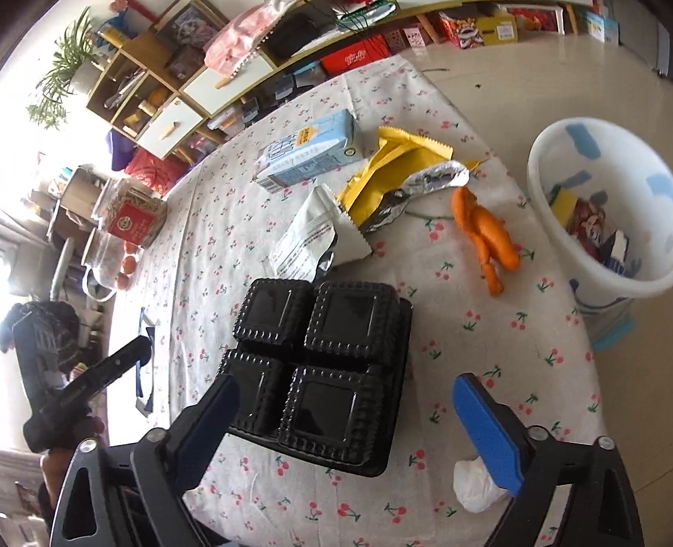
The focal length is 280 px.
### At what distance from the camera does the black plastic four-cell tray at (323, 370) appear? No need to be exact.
13 centimeters.

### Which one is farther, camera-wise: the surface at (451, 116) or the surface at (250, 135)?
The surface at (250, 135).

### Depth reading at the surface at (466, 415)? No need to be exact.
9 centimeters.

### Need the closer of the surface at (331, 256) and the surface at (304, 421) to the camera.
The surface at (304, 421).

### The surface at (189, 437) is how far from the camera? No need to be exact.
6 centimeters.

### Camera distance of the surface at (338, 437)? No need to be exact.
11 centimeters.

